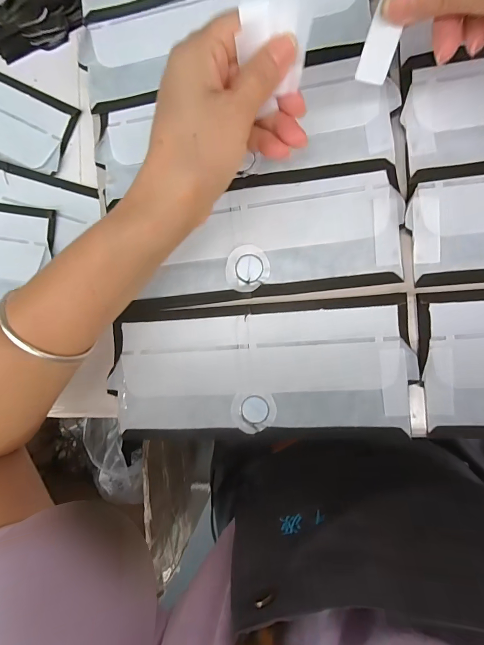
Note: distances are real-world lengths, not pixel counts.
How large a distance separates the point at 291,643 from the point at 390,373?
175mm

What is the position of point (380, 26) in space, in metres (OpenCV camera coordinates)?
(0.084, -0.178, 0.198)

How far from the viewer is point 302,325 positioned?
26.1 cm

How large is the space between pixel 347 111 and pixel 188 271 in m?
0.18

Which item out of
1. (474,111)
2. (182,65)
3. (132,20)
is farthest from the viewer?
(132,20)

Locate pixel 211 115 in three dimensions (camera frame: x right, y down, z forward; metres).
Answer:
(-0.016, -0.110, 0.174)

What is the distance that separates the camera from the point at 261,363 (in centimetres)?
26.5

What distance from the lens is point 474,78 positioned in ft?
0.79

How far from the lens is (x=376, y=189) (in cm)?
25.2

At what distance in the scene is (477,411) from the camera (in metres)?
0.24

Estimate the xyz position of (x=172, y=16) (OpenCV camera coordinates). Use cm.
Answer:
(-5.7, -25.2, 27.1)

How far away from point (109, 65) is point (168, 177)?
19.2cm

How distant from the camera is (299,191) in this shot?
0.861 ft

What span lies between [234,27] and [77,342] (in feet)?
0.68

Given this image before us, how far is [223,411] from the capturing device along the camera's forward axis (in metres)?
0.27

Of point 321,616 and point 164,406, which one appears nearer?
point 321,616

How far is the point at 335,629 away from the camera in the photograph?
175 millimetres

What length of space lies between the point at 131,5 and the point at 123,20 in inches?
0.51

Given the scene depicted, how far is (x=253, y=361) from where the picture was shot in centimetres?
26.6

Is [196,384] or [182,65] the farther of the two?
[196,384]

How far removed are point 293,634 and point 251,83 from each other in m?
0.31

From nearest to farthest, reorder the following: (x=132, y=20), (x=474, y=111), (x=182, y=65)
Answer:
(x=182, y=65)
(x=474, y=111)
(x=132, y=20)
